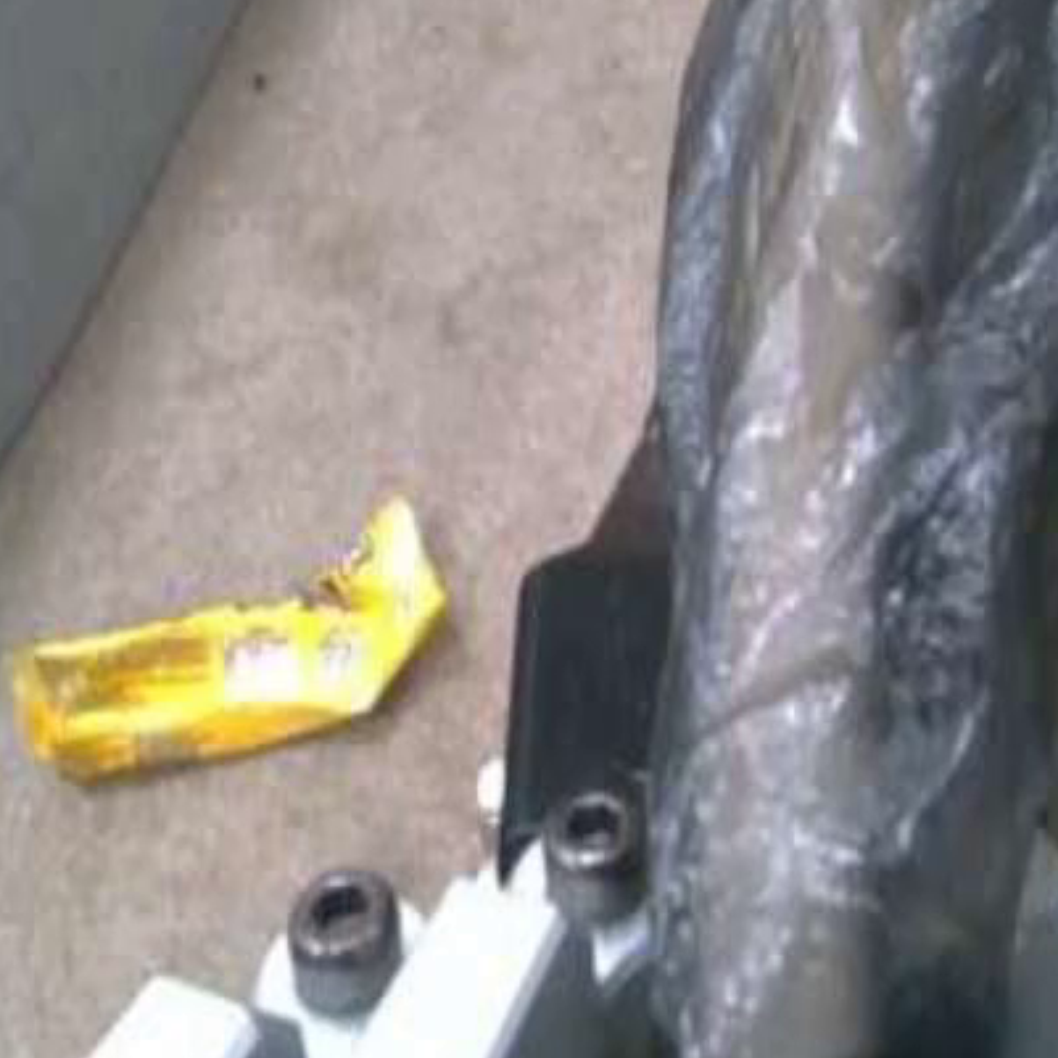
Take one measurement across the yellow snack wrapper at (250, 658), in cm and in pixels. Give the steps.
True span ≈ 19.0 cm
Edge pixels: (27, 748), (444, 582)
Span in the image = √((444 - 27)² + (748 - 582)²) = 449 px
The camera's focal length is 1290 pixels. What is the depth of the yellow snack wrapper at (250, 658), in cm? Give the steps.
Distance = focal length × true span / span in the image = 1290 × 19.0 / 449 = 54.6 cm
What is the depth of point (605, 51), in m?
0.847
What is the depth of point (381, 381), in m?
0.710
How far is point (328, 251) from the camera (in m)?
0.772
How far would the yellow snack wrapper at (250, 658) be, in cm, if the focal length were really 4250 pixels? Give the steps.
Distance = focal length × true span / span in the image = 4250 × 19.0 / 449 = 179.8 cm
